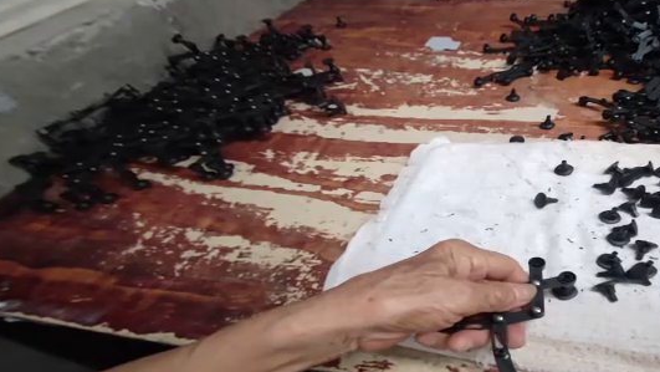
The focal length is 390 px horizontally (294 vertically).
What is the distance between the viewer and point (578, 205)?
0.259m

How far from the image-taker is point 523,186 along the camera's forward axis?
29.5cm

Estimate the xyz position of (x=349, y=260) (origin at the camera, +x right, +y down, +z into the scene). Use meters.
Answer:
(0.014, 0.074, 0.300)

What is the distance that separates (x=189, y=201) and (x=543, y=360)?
37.1cm

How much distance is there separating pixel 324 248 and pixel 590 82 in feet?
1.301

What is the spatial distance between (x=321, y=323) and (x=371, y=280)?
32 mm

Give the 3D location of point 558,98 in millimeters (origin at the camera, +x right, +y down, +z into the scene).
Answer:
(254, -140, 407)

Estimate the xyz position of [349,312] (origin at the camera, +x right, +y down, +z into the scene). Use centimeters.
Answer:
(0.7, 7.3, 17.3)

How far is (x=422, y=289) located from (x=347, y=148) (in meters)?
0.299

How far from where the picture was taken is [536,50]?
18.74 inches

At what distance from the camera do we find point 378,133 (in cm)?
45.3

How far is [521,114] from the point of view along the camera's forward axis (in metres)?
0.407

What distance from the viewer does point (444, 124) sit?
0.433 m

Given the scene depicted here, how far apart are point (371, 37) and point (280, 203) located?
0.434 m

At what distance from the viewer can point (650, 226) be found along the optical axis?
22.2 centimetres

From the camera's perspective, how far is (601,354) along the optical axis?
0.571ft

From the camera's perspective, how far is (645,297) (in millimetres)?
184
